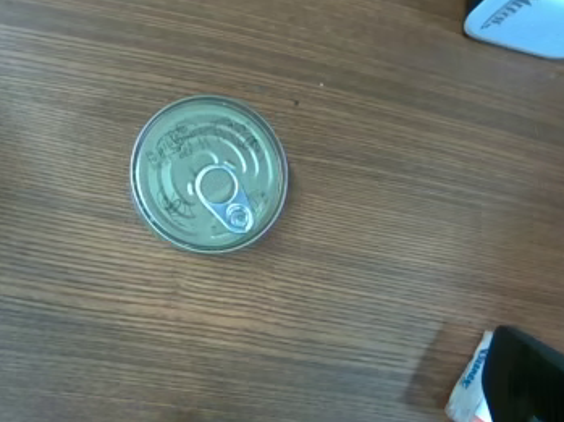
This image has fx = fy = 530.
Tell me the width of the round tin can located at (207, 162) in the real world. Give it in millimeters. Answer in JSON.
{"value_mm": 74}

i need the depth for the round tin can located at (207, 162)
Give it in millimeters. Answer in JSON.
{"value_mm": 251}

